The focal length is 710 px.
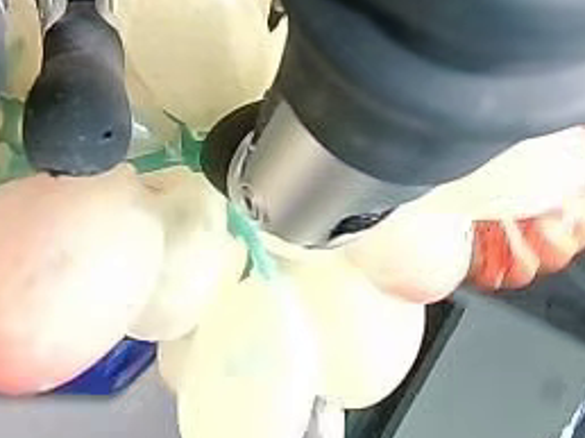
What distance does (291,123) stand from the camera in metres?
0.09

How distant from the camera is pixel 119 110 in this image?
10.0cm

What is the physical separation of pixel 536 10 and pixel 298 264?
87mm

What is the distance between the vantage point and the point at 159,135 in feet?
0.41

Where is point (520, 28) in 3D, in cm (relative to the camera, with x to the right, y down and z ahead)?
(1.6, -1.4, 5.5)

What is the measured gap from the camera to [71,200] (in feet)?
0.33

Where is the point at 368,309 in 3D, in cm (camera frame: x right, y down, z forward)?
(1.3, 1.7, 14.0)

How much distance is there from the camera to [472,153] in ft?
0.24

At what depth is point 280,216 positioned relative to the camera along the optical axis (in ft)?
0.33

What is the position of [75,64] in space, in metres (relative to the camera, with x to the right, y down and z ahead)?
(-0.033, -0.023, 0.104)

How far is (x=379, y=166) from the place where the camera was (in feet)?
0.26

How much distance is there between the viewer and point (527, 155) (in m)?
0.14

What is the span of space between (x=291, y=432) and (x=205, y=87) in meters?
0.06

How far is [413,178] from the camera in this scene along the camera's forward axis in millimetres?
80
